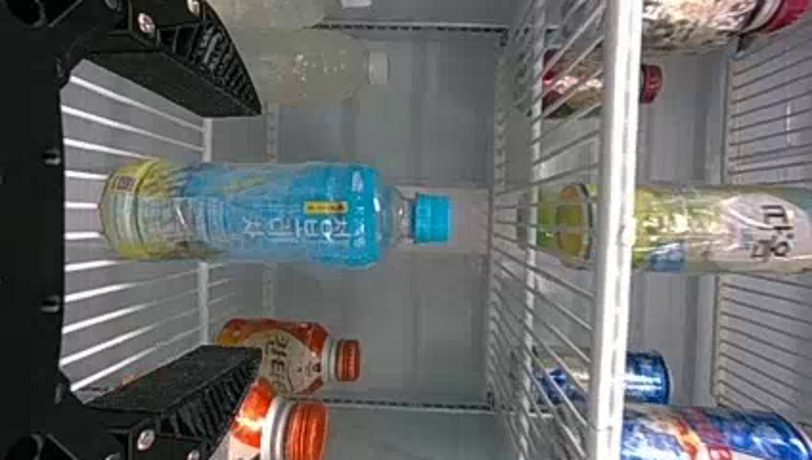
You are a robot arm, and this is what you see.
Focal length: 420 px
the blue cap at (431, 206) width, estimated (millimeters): 22
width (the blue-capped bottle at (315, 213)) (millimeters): 58
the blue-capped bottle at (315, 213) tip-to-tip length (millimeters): 206
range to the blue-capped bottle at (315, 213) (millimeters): 239
